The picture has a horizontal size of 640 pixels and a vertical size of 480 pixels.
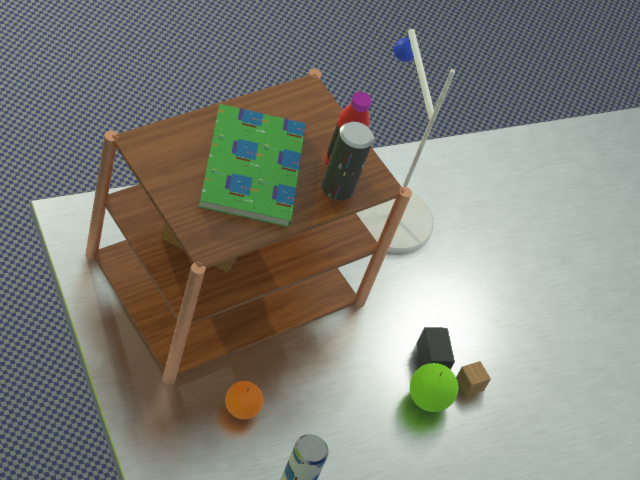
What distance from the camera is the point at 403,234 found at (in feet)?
8.733

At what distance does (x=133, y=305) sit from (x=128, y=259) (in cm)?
9.6

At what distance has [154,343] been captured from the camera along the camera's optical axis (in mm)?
2404

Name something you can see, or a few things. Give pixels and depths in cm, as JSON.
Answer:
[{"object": "box", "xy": [435, 347], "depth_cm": 247.3}, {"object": "block", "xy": [473, 378], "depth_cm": 246.8}]

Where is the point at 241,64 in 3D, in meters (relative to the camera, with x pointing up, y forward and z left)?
(0.452, 3.749, 0.202)

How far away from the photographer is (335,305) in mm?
2535

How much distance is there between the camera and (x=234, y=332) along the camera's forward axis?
2.453 metres

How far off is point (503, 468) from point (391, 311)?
343mm

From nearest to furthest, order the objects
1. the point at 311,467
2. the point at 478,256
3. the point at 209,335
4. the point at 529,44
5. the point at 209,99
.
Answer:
1. the point at 311,467
2. the point at 209,335
3. the point at 478,256
4. the point at 209,99
5. the point at 529,44

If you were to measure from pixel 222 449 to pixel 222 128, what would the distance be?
510mm

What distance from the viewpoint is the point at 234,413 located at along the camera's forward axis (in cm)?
233.4

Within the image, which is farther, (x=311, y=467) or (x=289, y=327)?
(x=289, y=327)

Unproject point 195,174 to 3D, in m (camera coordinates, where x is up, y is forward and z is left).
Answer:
(0.101, 2.250, 0.192)

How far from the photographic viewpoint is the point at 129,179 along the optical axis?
3435mm

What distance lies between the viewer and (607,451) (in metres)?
2.485

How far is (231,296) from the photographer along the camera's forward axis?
231.0 centimetres

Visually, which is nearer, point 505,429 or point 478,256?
point 505,429

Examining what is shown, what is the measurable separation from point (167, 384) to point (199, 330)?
0.387 ft
